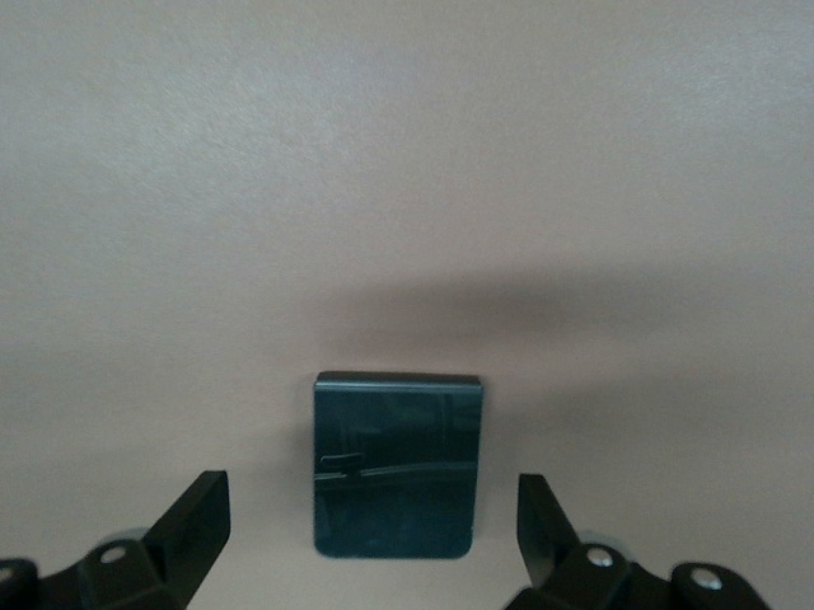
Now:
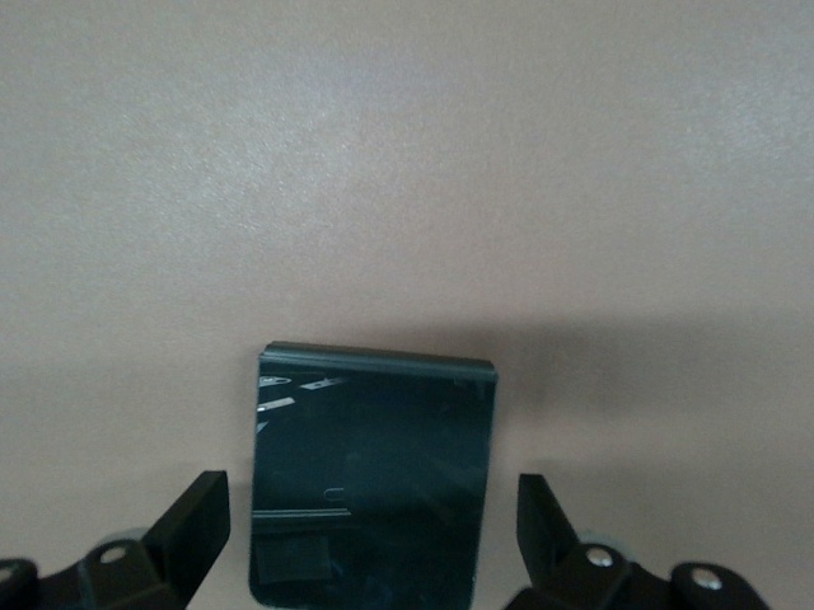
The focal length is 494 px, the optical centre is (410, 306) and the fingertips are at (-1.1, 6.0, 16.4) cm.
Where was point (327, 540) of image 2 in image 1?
[367, 499]
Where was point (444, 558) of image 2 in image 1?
[450, 512]
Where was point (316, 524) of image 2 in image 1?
[359, 488]
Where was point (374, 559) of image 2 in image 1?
[400, 513]
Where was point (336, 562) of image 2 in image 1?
[374, 515]
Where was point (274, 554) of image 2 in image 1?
[332, 506]
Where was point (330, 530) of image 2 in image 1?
[367, 488]
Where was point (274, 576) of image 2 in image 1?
[332, 526]
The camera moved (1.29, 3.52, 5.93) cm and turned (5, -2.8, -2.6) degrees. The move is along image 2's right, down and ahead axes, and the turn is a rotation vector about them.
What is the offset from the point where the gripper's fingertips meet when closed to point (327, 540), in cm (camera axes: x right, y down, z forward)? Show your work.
In image 1: (367, 499)
Lens distortion: small
Without the rotation = (367, 499) rotated by (-5, 2.8, 2.6) degrees = (380, 548)
Shift in x = 380 − 327 = 53 px
Pixels from centre = 380 − 410 = -30 px
Depth = (focal length × move right − pixels from centre × move ahead) / shift = (494 × 1.29 − (-30) × 5.93) / 53 = (637.26 − (-177.9)) / 53 = 815.16 / 53 = 15.4 cm
Right of the camera = (x − centre x) × depth / focal length = (327 − 410) × 15.4 / 494 = -2.6 cm
Down from the camera = (y − centre y) × depth / focal length = (540 − 306) × 15.4 / 494 = 7.3 cm
Offset = (right, down, depth) − fingertips = (-2.6, 7.3, 15.4) − (-1.1, 6.0, 16.4) = (-1.5, 1.3, -1.0) cm
Between the fingers? maybe
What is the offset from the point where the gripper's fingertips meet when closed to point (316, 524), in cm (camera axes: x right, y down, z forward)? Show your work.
In image 1: (359, 488)
Lens distortion: small
Without the rotation = (359, 488) rotated by (-5, 2.8, 2.6) degrees = (372, 536)
Shift in x = 372 − 316 = 56 px
Pixels from centre = 372 − 410 = -38 px
Depth = (focal length × move right − pixels from centre × move ahead) / shift = (494 × 1.29 − (-38) × 5.93) / 56 = (637.26 − (-225.34)) / 56 = 862.6 / 56 = 15.4 cm
Right of the camera = (x − centre x) × depth / focal length = (316 − 410) × 15.4 / 494 = -2.9 cm
Down from the camera = (y − centre y) × depth / focal length = (524 − 306) × 15.4 / 494 = 6.8 cm
Offset = (right, down, depth) − fingertips = (-2.9, 6.8, 15.4) − (-1.1, 6.0, 16.4) = (-1.8, 0.8, -1.0) cm
Between the fingers? yes
